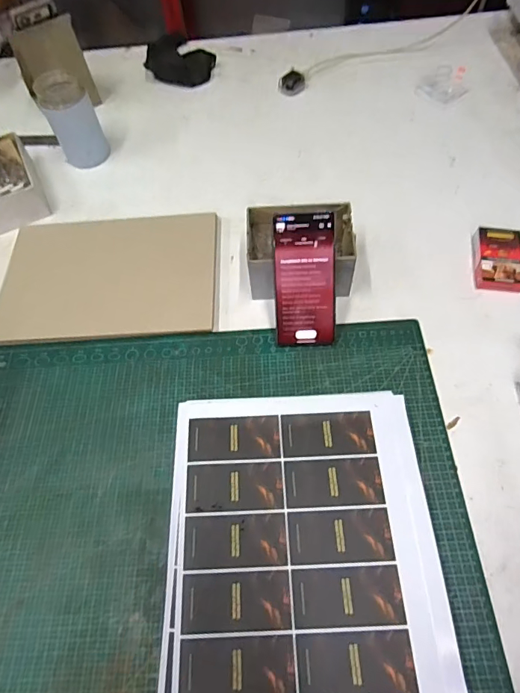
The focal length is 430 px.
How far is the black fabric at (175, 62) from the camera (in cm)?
89.2
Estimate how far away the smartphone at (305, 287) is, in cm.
52.3
